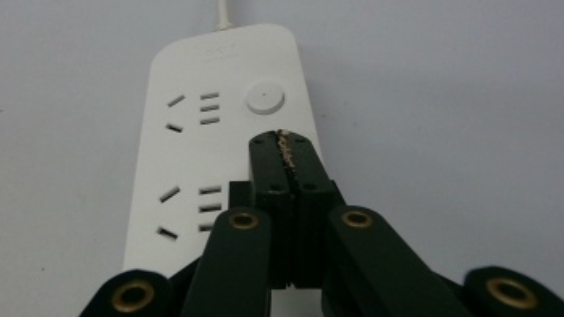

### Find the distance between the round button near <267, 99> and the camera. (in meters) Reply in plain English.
About 0.134 m from the camera.

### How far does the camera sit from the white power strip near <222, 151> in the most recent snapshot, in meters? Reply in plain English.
Approximately 0.128 m.

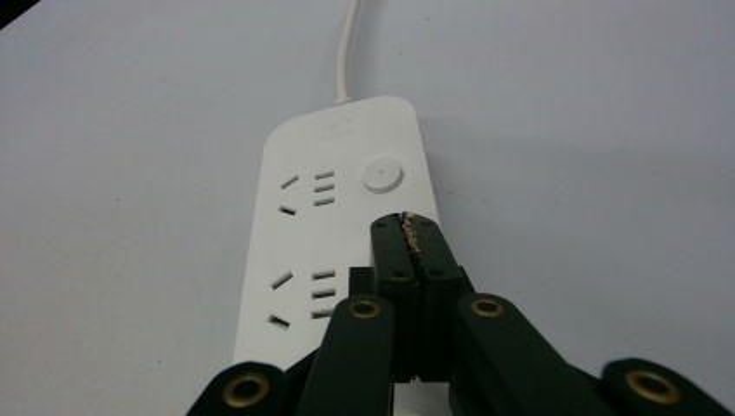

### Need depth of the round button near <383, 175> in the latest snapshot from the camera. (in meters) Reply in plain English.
It's 0.134 m away.

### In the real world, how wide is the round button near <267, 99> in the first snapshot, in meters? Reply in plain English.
About 0.014 m, judging by the image.

